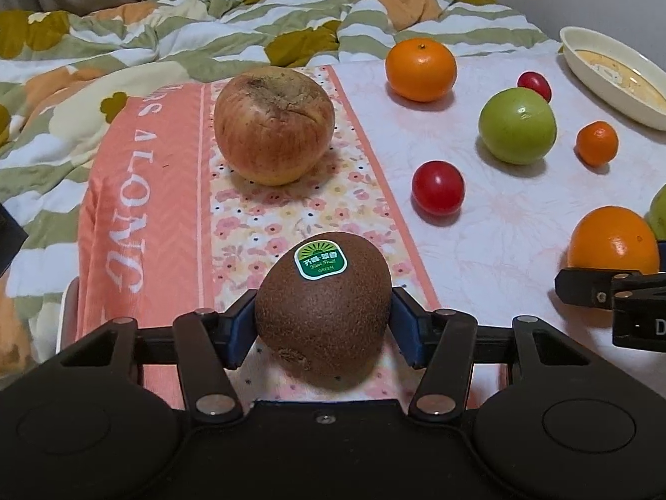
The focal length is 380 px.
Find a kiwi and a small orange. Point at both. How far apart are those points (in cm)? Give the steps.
Kiwi: pixel (320, 309), depth ≈ 12.3 cm
Small orange: pixel (420, 67), depth ≈ 26.1 cm
Gap in the image plane ≈ 15.9 cm
Depth gap = 26.1 − 12.3 = 13.8 cm
Total distance = √(gap in the image plane² + depth gap²) = √(15.9² + 13.8²) = 21.1 cm
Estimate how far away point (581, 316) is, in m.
0.166
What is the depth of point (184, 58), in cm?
66.4
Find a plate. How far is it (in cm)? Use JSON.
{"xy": [576, 37], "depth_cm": 36.1}
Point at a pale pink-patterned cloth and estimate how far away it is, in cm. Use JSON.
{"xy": [178, 234], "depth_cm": 20.5}
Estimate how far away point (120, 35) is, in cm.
74.4
